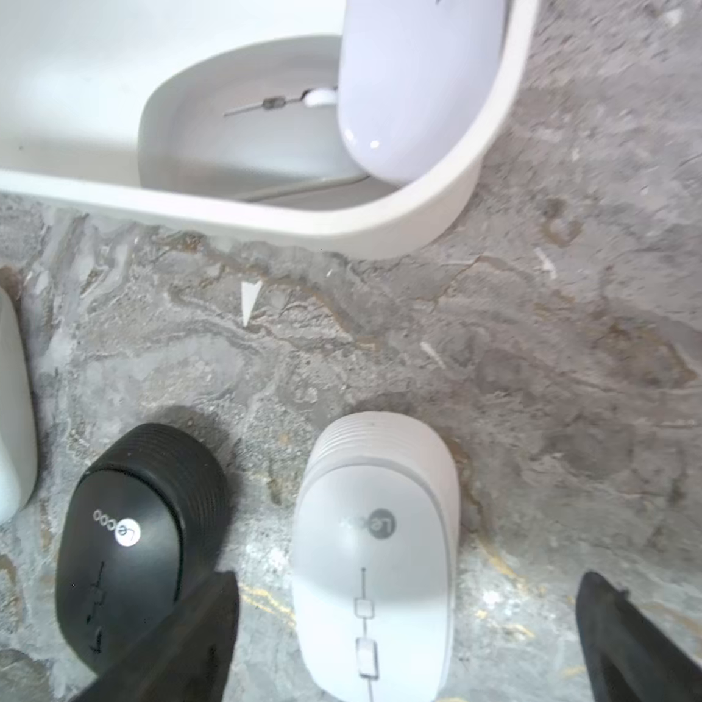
<question>Measure the sideways offset of the white ridge-backed plastic mouse seen at <377, 507> from the jaws. [mm]</question>
<answer>11 millimeters to the left.</answer>
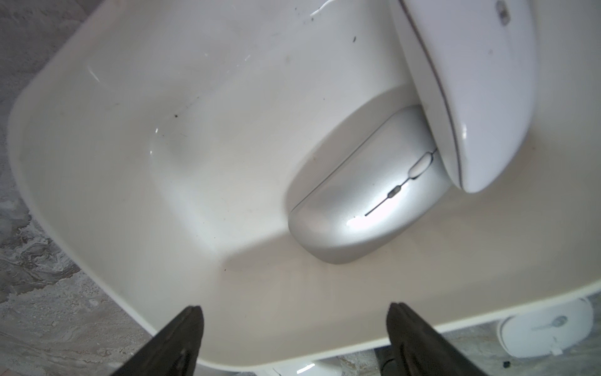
<question>Measure the sideways offset of the silver mouse seen at <364, 201> from the jaws. [mm]</question>
<answer>44 millimeters to the right.</answer>
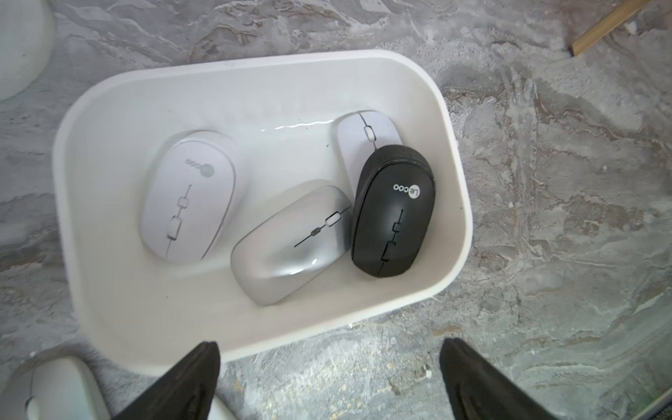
<question>Measure the sideways offset of the black mouse seen at <394, 214> from the jaws. [mm]</question>
<answer>45 millimeters to the right.</answer>
